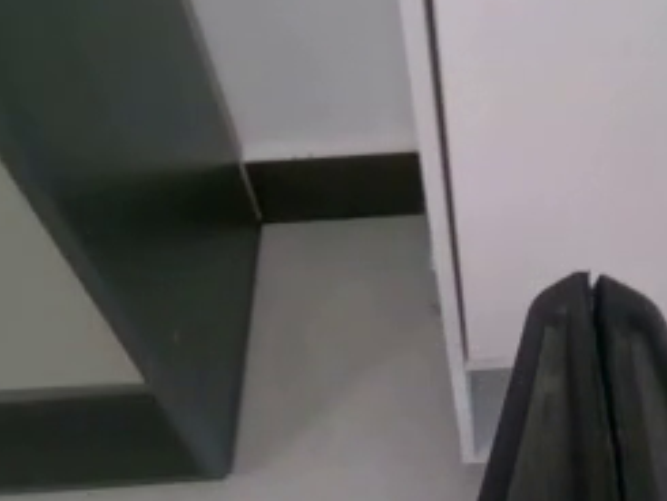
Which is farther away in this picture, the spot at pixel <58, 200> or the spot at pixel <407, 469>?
the spot at pixel <407, 469>

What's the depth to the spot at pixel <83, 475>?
0.655 metres

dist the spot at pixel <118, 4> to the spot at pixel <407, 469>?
0.350 metres

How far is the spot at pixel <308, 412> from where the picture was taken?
0.687 metres

